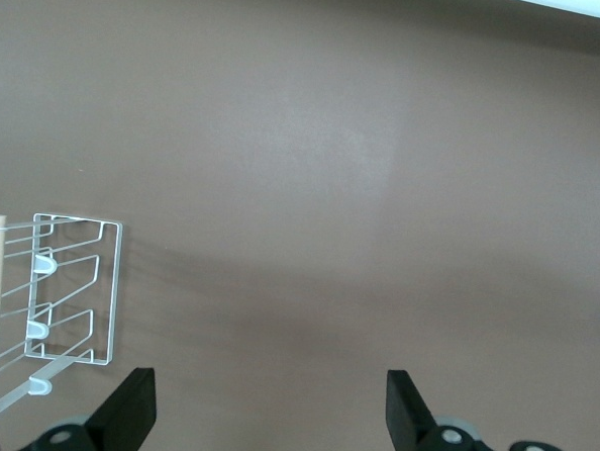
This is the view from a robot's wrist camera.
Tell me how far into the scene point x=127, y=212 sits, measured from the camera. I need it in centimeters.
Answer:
60.5
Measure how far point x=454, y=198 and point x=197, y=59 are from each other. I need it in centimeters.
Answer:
44.3
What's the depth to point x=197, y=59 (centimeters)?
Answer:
58.6
